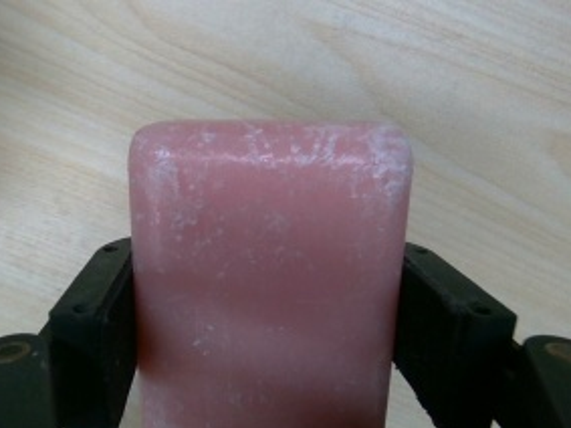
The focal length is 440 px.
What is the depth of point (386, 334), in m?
0.080
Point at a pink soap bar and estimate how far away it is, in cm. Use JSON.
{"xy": [269, 200], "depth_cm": 7.3}
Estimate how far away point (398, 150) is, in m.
0.071
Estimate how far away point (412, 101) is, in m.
0.145
